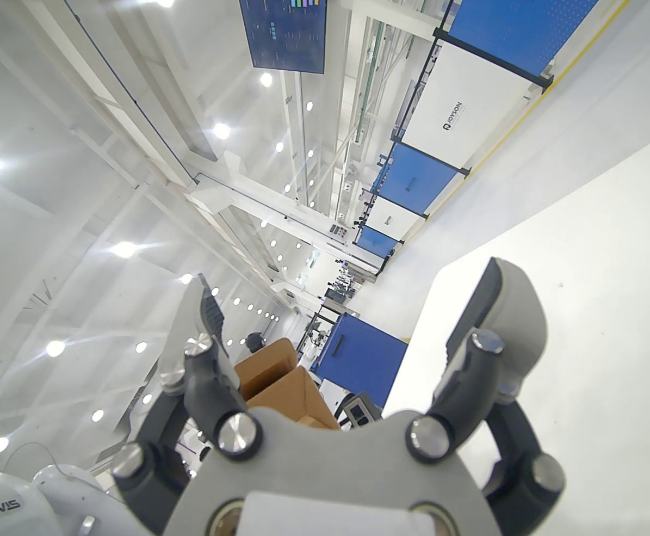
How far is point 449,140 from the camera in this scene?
337.9 centimetres

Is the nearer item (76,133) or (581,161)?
(581,161)

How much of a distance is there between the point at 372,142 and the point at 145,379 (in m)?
6.949

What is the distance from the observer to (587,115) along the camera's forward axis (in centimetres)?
153.4

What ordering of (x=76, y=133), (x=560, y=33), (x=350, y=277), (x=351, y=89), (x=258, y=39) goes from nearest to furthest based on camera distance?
(x=560, y=33) < (x=76, y=133) < (x=258, y=39) < (x=351, y=89) < (x=350, y=277)

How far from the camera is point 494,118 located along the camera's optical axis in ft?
9.345

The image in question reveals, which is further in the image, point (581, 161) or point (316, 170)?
point (316, 170)

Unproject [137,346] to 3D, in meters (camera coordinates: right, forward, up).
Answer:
(-3.531, 4.907, -1.487)

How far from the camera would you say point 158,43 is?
101.98 inches

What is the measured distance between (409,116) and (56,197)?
4.379 metres

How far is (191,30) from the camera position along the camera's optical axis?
113.24 inches

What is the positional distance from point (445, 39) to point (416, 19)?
47.0cm

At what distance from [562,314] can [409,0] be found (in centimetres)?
457.8

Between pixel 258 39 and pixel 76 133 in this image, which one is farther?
pixel 258 39

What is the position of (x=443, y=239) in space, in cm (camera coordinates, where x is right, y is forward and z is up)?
(162.4, 343.2, 39.2)

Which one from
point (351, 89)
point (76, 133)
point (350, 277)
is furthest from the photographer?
point (350, 277)

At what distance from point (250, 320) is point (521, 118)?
623.4 cm

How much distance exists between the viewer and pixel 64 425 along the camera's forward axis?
4053 mm

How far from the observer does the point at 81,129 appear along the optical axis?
2649 mm

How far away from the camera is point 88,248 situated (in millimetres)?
3336

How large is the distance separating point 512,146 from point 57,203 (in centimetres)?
506.6

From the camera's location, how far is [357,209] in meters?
6.130

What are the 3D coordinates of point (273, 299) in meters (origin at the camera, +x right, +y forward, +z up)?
(-1.203, 6.658, -0.767)
